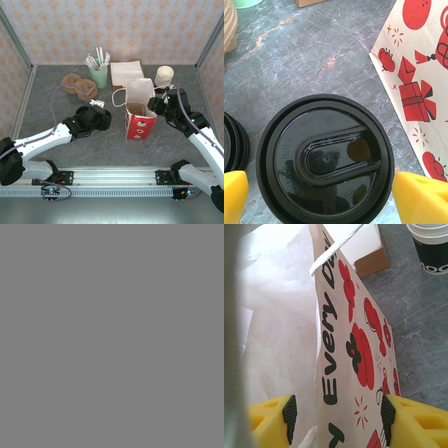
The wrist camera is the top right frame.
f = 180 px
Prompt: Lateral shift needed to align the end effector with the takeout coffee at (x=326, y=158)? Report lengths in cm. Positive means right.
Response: +0.4

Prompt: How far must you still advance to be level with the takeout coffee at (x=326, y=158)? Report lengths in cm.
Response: 1.8

